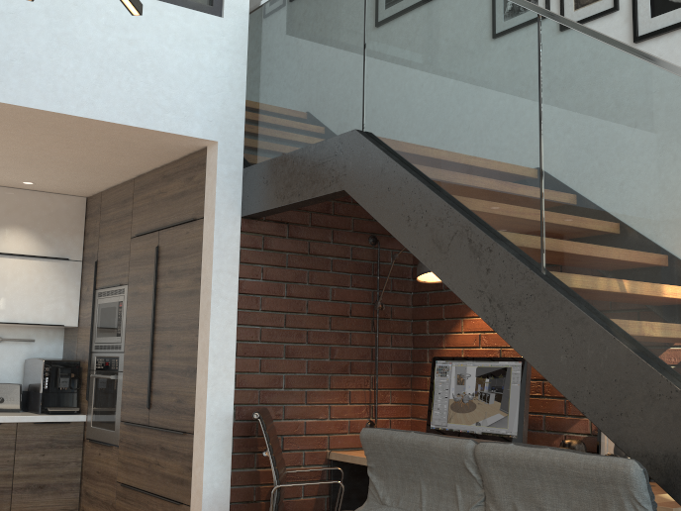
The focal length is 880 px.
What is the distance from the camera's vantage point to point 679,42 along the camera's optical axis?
3983 millimetres

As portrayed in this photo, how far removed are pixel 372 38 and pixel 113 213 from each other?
268cm

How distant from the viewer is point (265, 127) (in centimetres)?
470

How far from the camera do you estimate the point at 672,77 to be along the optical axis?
8.70 ft

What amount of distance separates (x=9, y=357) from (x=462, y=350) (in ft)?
11.0

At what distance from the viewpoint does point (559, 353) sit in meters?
2.86

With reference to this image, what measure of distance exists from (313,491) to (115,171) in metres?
2.32

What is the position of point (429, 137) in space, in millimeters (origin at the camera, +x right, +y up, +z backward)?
(361, 482, -3569)

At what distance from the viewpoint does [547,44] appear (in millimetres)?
3078

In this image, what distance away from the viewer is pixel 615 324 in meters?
2.75

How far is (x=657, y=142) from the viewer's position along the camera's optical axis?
2.68 metres

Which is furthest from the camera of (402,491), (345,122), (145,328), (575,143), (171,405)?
(145,328)

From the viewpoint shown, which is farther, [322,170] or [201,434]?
[201,434]

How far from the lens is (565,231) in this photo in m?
2.94

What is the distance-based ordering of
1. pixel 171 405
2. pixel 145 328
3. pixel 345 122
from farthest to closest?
pixel 145 328
pixel 171 405
pixel 345 122

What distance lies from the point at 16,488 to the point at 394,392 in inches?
100

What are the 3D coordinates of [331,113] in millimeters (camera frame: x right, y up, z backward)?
(-45, 681, -4187)

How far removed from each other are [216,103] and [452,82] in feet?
5.51

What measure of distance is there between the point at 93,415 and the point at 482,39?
172 inches

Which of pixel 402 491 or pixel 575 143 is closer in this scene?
pixel 575 143

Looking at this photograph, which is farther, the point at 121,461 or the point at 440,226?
the point at 121,461

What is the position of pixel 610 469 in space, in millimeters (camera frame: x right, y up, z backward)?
(753, -597, -2482)

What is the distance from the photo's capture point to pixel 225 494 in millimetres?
4550
